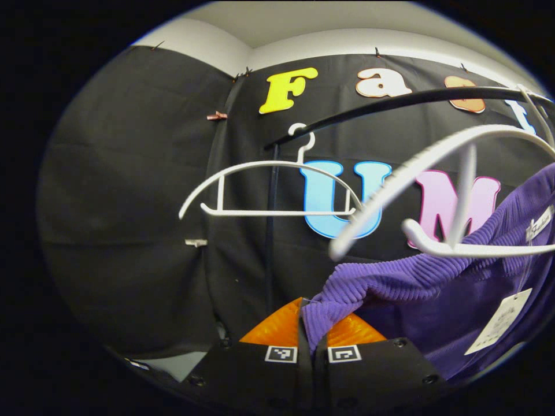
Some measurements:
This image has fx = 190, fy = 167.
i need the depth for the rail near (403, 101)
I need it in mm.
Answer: 141 mm
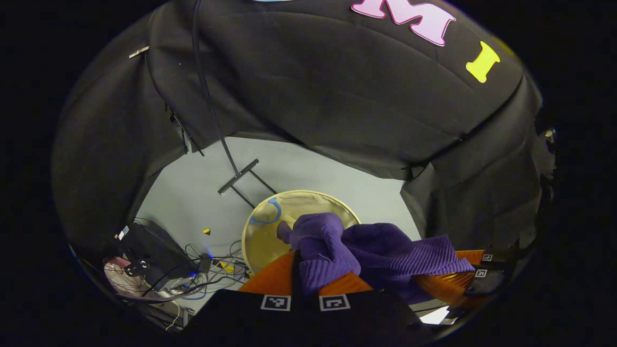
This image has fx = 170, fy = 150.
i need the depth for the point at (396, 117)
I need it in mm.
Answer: 659 mm
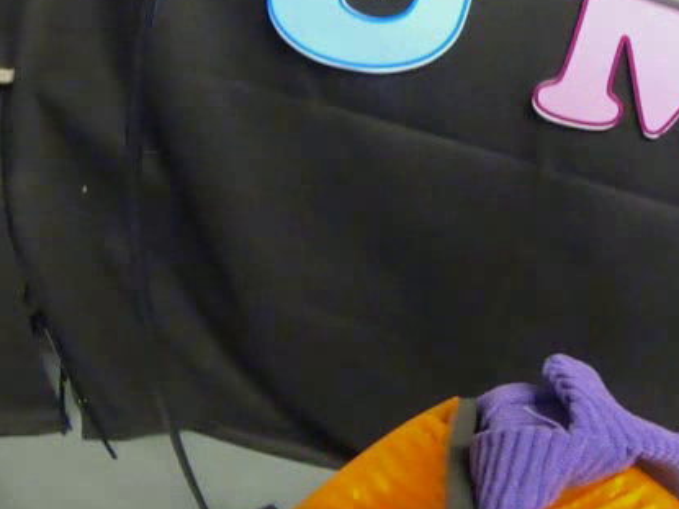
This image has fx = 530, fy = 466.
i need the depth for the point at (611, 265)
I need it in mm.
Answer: 633 mm
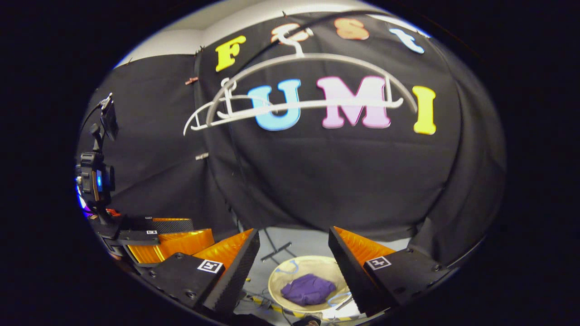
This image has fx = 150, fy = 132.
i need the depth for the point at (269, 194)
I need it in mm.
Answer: 1026 mm
